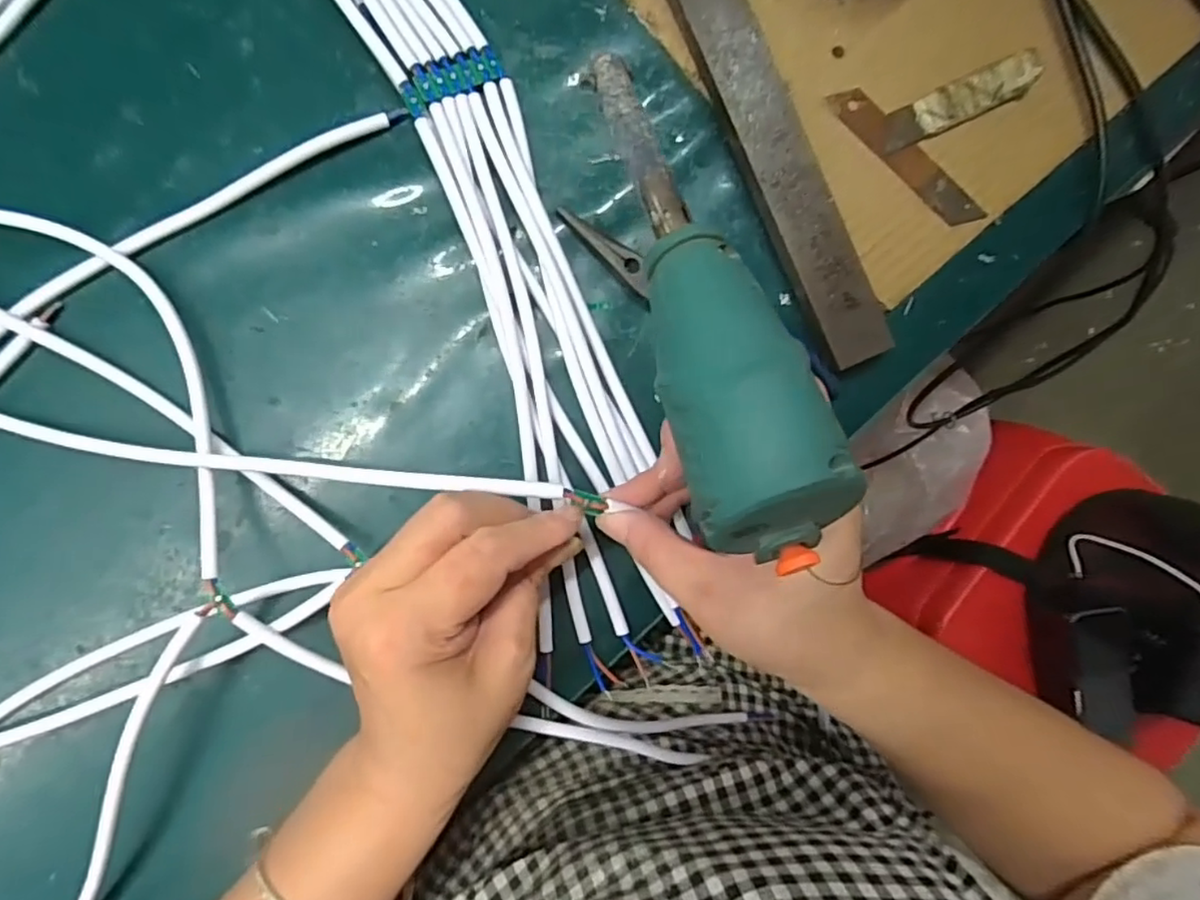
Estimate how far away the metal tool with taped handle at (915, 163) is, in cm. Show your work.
Edges: (828, 108), (1041, 60)
Actual size ~ 10.7 cm
Size in pixels = sqrt((1041 - 828)**2 + (108 - 60)**2) = 218 px
Focal length ~ 640 px
Depth = focal length * actual size / size in pixels = 640 * 10.7 / 218 = 31.4 cm
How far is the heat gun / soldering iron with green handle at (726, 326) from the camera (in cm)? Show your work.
Edges: (591, 65), (815, 563)
Actual size ~ 16.2 cm
Size in pixels = sqrt((815 - 591)**2 + (563 - 65)**2) = 546 px
Depth = focal length * actual size / size in pixels = 640 * 16.2 / 546 = 19.0 cm
